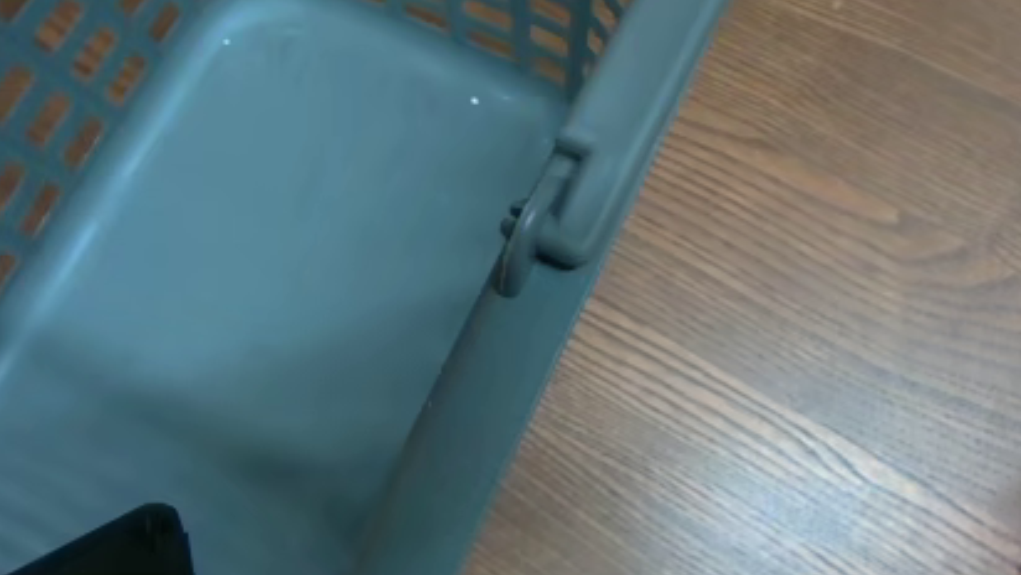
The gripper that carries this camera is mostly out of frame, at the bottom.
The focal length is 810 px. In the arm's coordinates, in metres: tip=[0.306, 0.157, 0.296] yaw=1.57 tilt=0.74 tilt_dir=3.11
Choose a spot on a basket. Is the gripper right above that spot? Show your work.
Basket: pixel (249, 68)
Going straight down, the gripper lands at: (584, 513)
Error right in the image ~ -0.179 m
Error up in the image ~ 0.221 m
Image right, in the arm's axes = (cos(yaw), sin(yaw)) = (cos(1.57), sin(1.57)) = (0.001, 1.000)
Image up, in the arm's axes = (-sin(yaw), cos(yaw)) = (-1.000, 0.001)
Move = error right * image right + error up * image up = -0.179 * (0.001, 1.000) + 0.221 * (-1.000, 0.001) = (-0.221, -0.179) m
New position = tip + move = (0.306, 0.157) + (-0.221, -0.179) = (0.085, -0.022) m
Length of the move = sqrt((-0.221)**2 + (-0.179)**2) = 0.284 m
Lined up (within 0.02 m)? 0.284 >= 0.02, so no
